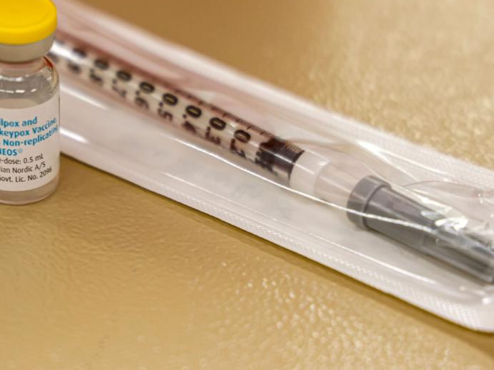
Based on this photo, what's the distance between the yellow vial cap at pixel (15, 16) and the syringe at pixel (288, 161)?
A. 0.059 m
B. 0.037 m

A

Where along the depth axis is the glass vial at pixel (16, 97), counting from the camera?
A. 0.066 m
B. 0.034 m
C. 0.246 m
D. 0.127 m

C

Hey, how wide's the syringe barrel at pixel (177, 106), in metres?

0.007 m

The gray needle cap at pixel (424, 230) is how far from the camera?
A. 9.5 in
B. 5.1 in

A

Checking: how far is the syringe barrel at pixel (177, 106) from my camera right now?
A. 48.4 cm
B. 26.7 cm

B

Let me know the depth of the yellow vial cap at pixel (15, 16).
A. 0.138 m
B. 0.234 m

B

